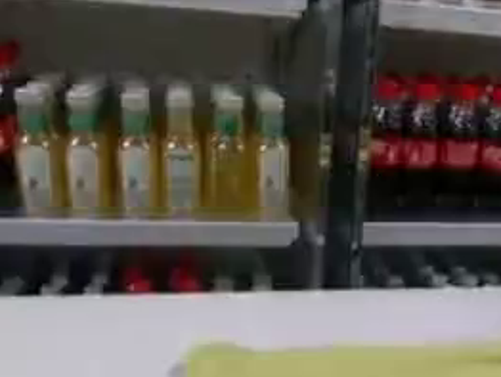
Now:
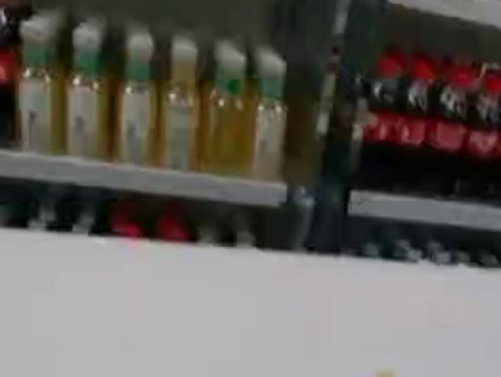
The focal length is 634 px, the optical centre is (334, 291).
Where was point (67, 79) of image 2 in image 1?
[66, 141]
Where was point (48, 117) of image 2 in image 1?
[49, 181]
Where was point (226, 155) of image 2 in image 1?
[231, 199]
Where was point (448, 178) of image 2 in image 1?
[465, 197]
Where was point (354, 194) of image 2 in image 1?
[367, 224]
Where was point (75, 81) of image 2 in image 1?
[73, 142]
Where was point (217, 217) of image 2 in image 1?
[232, 263]
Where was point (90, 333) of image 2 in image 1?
out of view
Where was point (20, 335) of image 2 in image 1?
out of view
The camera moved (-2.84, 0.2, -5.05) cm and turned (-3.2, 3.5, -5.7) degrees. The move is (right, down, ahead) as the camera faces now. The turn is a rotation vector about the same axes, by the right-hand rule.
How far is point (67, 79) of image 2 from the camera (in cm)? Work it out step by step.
Same point in image 1: (66, 141)
Lens distortion: small
With the camera's turn undone = (66, 141) rotated by (3.2, -3.5, 5.7) degrees = (33, 69)
Shift in x = 33 - 67 = -34 px
Pixels from centre = 33 - 334 = -301 px
Depth = (focal length · move right - pixels from centre · move ahead) / shift = (634 · (-2.84) - (-301) · (-5.05)) / (-34) = (-1800.56 - 1520.05) / (-34) = -3320.61 / (-34) = 97.7 cm
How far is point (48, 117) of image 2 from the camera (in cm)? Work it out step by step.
Same point in image 1: (49, 181)
Lens distortion: small
With the camera's turn undone = (49, 181) rotated by (3.2, -3.5, 5.7) degrees = (12, 109)
Shift in x = 12 - 48 = -36 px
Pixels from centre = 12 - 334 = -322 px
Depth = (focal length · move right - pixels from centre · move ahead) / shift = (634 · (-2.84) - (-322) · (-5.05)) / (-36) = (-1800.56 - 1626.1) / (-36) = -3426.66 / (-36) = 95.2 cm
